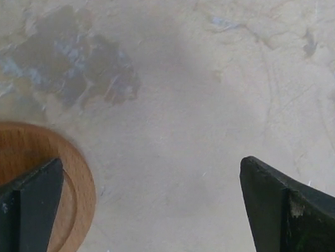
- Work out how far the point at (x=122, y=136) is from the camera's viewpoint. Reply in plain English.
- 17.5 centimetres from the camera.
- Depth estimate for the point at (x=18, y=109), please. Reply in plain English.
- That's 13.9 centimetres.
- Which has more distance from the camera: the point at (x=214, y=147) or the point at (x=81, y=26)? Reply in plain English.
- That's the point at (x=214, y=147).
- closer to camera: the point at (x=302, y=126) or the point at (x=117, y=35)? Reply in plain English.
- The point at (x=117, y=35) is closest.
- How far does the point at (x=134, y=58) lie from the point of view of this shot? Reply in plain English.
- About 16.6 centimetres.
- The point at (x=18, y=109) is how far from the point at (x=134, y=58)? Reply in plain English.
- The distance is about 6.1 centimetres.
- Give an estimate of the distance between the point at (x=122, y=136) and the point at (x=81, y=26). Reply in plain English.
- Around 6.1 centimetres, point to point.
